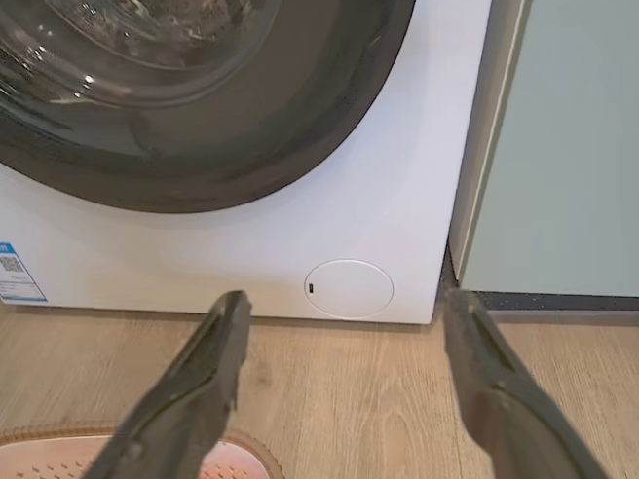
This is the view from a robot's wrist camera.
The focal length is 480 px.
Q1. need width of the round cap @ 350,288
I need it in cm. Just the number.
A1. 11.0

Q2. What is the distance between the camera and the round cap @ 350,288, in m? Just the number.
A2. 0.611

